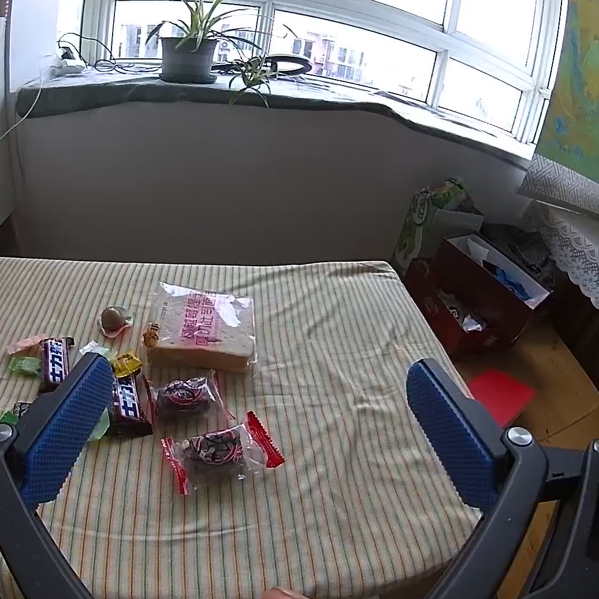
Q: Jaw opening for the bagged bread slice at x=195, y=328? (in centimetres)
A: Around 10.5 centimetres
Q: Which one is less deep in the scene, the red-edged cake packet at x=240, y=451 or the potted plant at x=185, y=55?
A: The red-edged cake packet
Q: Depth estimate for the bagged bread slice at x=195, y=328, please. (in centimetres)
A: Around 33.6 centimetres
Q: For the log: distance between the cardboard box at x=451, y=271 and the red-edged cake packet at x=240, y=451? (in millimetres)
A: Around 741 millimetres
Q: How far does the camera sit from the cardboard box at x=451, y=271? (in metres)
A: Around 0.783 metres
